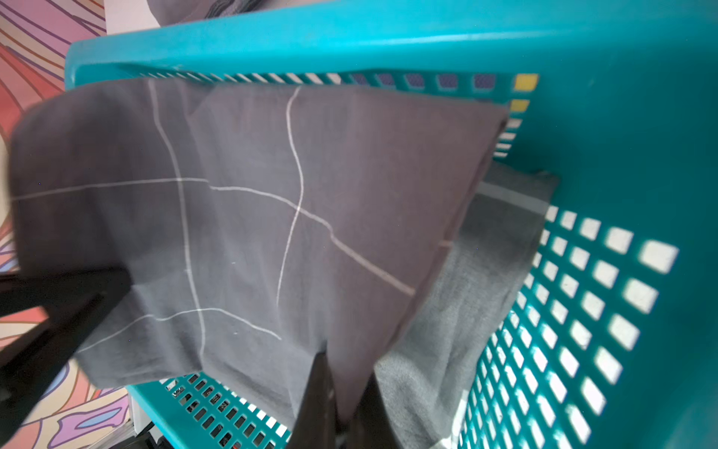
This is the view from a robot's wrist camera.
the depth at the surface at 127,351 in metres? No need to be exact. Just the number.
0.17
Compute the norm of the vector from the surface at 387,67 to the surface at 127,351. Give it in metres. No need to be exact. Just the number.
0.22
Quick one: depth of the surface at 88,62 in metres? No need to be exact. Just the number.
0.16
